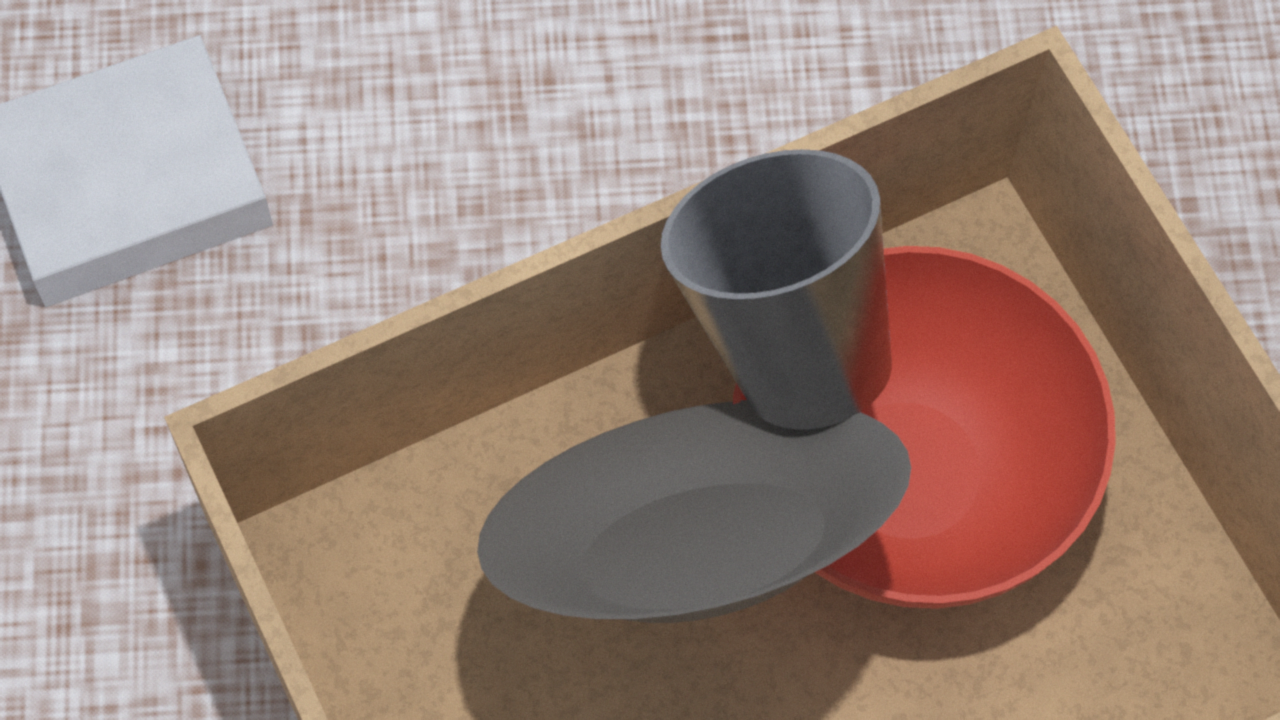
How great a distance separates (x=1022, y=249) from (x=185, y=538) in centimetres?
39.3

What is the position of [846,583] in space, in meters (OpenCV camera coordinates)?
(0.083, 0.090, 1.030)

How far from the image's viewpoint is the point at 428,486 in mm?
1110

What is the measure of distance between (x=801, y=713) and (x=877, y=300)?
0.188 m

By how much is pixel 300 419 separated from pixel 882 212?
280 millimetres

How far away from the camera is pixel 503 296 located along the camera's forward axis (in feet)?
3.363

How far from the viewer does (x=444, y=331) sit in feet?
3.372

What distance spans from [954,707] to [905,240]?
217mm

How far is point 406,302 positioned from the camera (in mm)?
1147

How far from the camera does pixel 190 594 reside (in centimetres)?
109.2

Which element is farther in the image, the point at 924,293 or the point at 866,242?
the point at 924,293

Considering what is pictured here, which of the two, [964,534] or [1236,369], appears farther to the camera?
[964,534]

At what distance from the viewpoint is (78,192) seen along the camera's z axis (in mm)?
1133

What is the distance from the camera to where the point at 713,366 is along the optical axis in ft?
3.721

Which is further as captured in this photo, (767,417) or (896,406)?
(896,406)

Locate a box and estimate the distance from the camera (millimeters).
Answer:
[126, 171], 1138 millimeters

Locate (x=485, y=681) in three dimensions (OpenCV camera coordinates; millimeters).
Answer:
(-65, 135, 1077)

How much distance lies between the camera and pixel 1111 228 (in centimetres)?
108.4
